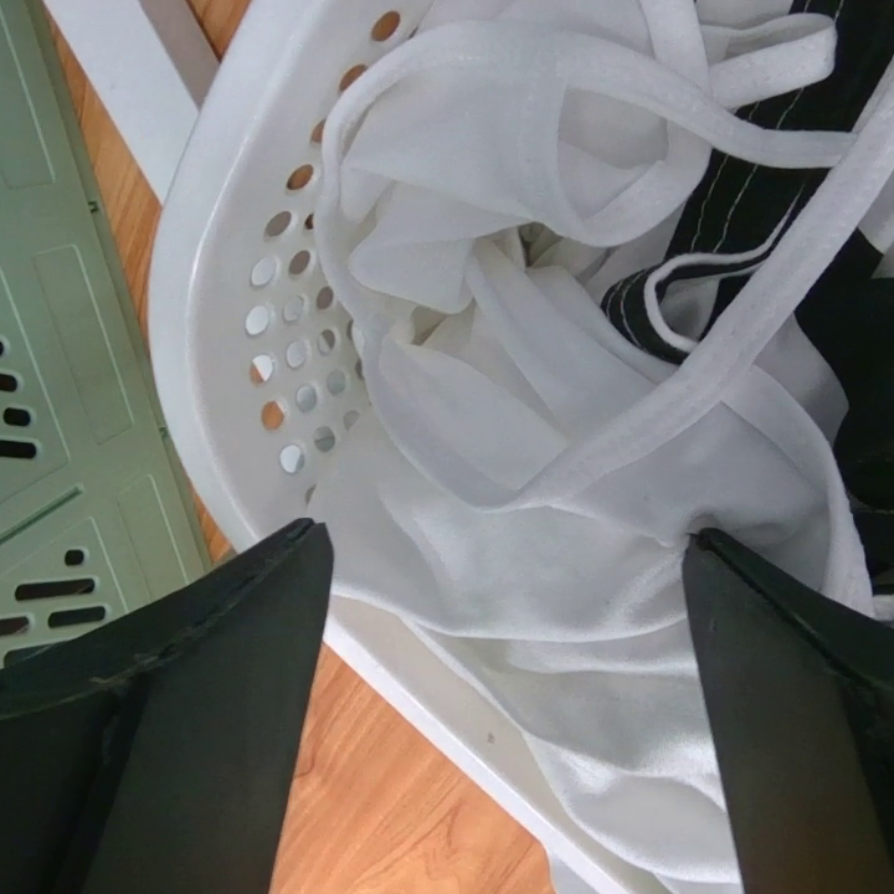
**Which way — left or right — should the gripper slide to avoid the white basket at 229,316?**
Right

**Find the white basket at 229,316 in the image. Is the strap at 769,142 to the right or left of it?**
Right

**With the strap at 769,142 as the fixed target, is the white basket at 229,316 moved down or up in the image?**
Up

